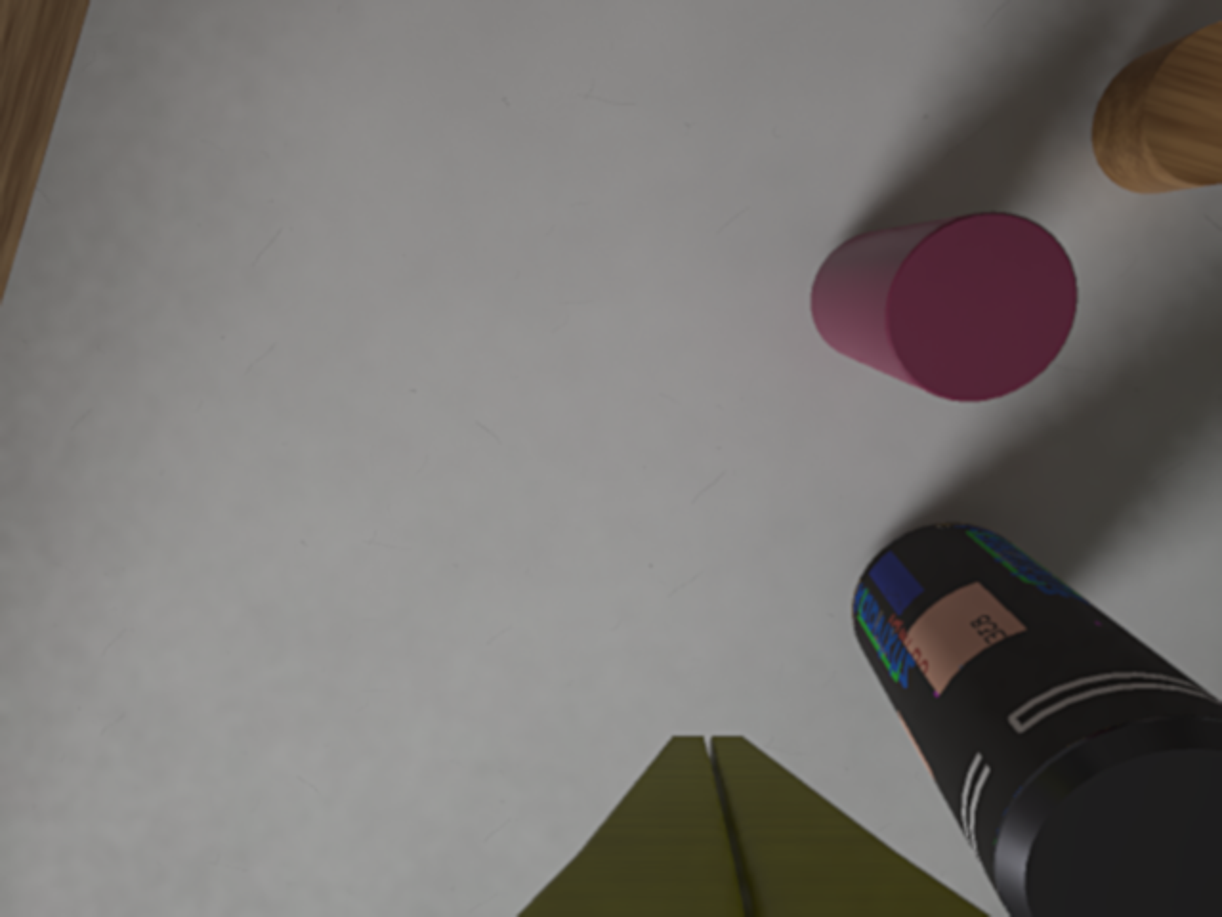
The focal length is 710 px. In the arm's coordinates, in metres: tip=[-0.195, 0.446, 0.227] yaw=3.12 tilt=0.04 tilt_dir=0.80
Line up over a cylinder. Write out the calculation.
Cylinder: at (949, 302)
Where the gripper would land: (673, 459)
Offset right in the image ~ 0.060 m
Offset up in the image ~ 0.057 m
Image right, in the arm's axes = (cos(yaw), sin(yaw)) = (cos(3.12), sin(3.12)) = (-1.000, 0.022)
Image up, in the arm's axes = (-sin(yaw), cos(yaw)) = (-0.022, -1.000)
Move = offset right * image right + offset up * image up = 0.060 * (-1.000, 0.022) + 0.057 * (-0.022, -1.000) = (-0.061, -0.056) m
Target = tip + move = (-0.195, 0.446) + (-0.061, -0.056) = (-0.256, 0.390) m
Distance to move = sqrt((-0.061)**2 + (-0.056)**2) = 0.083 m
Lined up already (within 0.02 m)? 0.083 >= 0.02, so no
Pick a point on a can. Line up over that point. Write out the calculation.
Can: at (1047, 728)
Where the gripper would land: (673, 459)
Offset right in the image ~ 0.077 m
Offset up in the image ~ -0.030 m
Image right, in the arm's axes = (cos(yaw), sin(yaw)) = (cos(3.12), sin(3.12)) = (-1.000, 0.022)
Image up, in the arm's axes = (-sin(yaw), cos(yaw)) = (-0.022, -1.000)
Move = offset right * image right + offset up * image up = 0.077 * (-1.000, 0.022) + (-0.030) * (-0.022, -1.000) = (-0.076, 0.032) m
Target = tip + move = (-0.195, 0.446) + (-0.076, 0.032) = (-0.271, 0.478) m
Distance to move = sqrt((-0.076)**2 + 0.032**2) = 0.082 m
Lined up already (within 0.02 m)? 0.082 >= 0.02, so no
